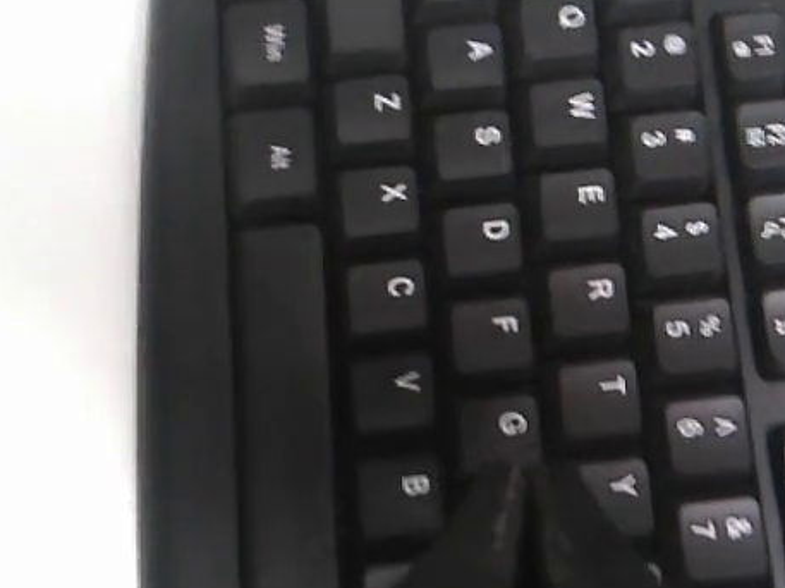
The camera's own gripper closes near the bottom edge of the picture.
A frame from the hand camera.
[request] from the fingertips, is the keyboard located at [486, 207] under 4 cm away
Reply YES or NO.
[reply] NO
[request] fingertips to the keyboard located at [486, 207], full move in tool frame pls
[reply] left by 0.7 cm, up by 3.9 cm, forward by 6.3 cm
